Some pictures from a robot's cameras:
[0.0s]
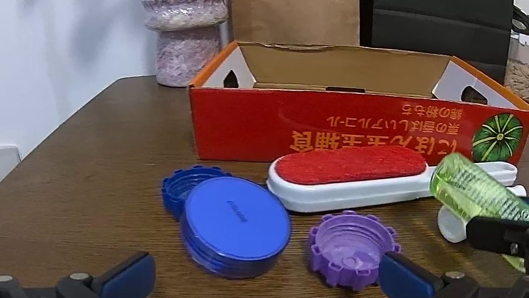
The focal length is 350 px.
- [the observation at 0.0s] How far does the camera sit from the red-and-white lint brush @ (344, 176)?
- 24.8 cm
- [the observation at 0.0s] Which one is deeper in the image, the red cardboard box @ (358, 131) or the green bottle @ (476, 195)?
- the red cardboard box
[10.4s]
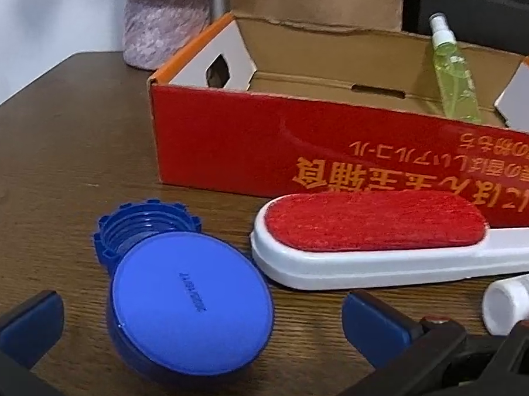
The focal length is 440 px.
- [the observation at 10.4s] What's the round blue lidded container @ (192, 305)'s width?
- 6.5 cm
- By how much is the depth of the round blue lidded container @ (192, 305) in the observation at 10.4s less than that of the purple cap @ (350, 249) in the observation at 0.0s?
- 3.2 cm
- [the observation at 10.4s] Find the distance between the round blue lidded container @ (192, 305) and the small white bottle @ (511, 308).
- 14.2 cm
